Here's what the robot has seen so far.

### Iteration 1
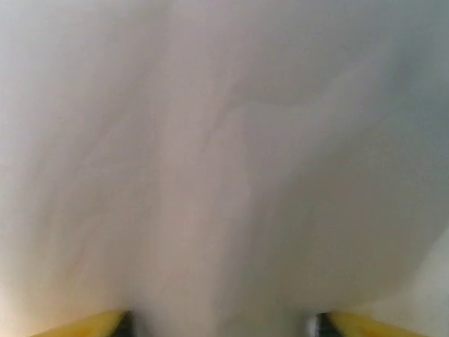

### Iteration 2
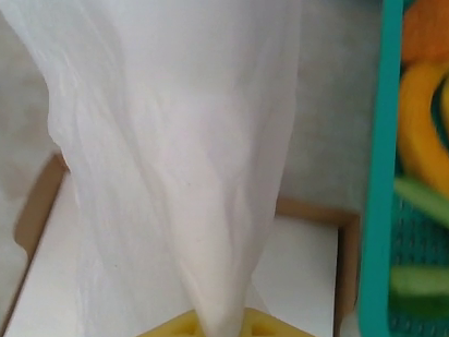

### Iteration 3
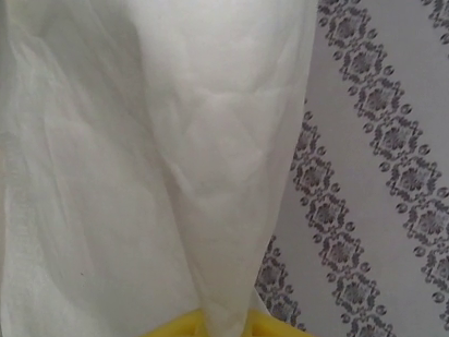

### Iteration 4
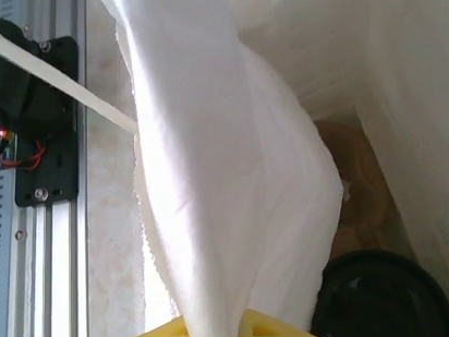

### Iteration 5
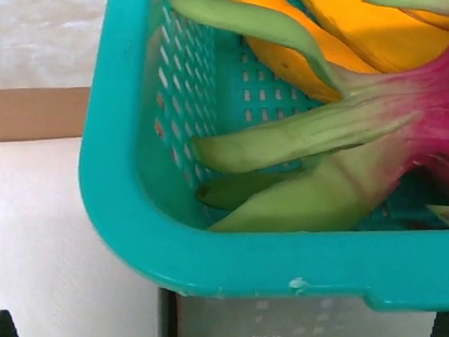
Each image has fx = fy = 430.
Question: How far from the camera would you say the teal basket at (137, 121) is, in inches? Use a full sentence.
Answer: In camera coordinates, the teal basket at (137, 121) has a depth of 4.2 in.

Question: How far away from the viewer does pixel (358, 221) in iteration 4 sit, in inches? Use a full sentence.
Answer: The distance from the camera to pixel (358, 221) in iteration 4 is 13.4 in.

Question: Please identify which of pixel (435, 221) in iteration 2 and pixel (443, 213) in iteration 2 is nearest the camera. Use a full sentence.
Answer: Of pixel (435, 221) in iteration 2 and pixel (443, 213) in iteration 2, the shallower in depth is pixel (443, 213) in iteration 2.

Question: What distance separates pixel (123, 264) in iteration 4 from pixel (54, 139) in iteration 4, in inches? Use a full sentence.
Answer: Taking depth into account, pixel (123, 264) in iteration 4 and pixel (54, 139) in iteration 4 are 6.3 in apart.

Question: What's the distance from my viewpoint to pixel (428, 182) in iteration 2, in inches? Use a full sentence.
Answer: Measured from the camera, pixel (428, 182) in iteration 2 is 12.1 in away.

